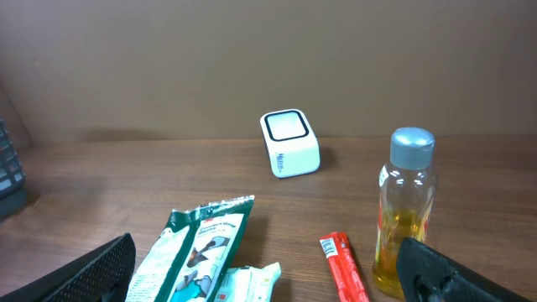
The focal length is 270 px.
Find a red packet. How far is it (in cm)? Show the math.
Pixel: (334, 242)
Edges: (332, 273), (356, 265)
Size in the image = √((356 - 332)² + (273 - 265)²) = 25 px
Real size ≈ 2.7 cm
Distance from the camera = focal length · real size / size in the image = 270 · 2.7 / 25 = 29.2 cm
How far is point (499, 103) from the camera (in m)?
0.511
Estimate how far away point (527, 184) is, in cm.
38.7
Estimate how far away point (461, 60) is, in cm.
49.4
